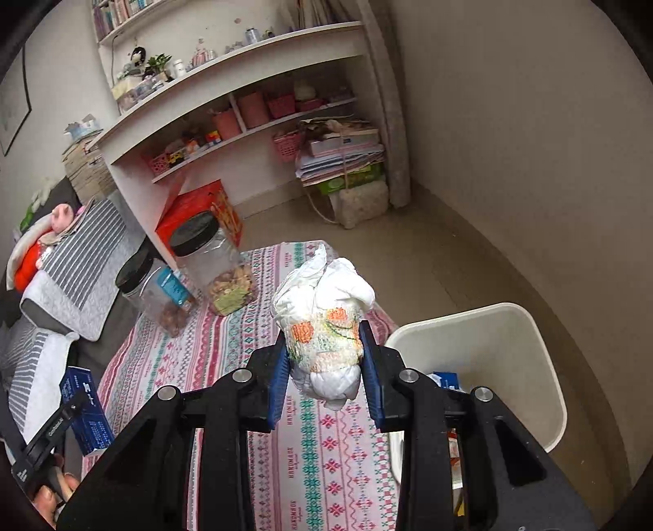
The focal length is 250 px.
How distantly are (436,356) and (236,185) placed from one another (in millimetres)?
1175

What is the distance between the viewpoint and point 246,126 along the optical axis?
89.0 centimetres

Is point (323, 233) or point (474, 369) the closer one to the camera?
point (474, 369)

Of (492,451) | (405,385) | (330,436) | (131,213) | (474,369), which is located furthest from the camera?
(131,213)

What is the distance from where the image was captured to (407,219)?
90.9 centimetres

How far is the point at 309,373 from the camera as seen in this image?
0.095 m

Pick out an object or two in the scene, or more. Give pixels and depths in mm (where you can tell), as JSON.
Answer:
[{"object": "tabletop", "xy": [228, 368]}, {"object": "white bin", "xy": [526, 323], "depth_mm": 263}, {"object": "crumpled napkin", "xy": [326, 319], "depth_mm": 101}]

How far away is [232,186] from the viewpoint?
117.1cm

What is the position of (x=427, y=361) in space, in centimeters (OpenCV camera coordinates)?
(16.2, 15.3, 36.2)

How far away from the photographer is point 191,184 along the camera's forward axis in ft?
3.586

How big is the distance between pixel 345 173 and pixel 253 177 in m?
0.570

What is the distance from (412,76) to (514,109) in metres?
0.442

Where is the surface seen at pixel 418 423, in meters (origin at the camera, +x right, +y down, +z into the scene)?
(0.025, 0.042, 0.055)

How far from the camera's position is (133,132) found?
553 mm

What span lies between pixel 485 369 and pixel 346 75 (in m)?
1.117

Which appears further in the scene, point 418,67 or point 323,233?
point 323,233

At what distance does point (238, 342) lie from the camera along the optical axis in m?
0.379

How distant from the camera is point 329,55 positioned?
1.880ft
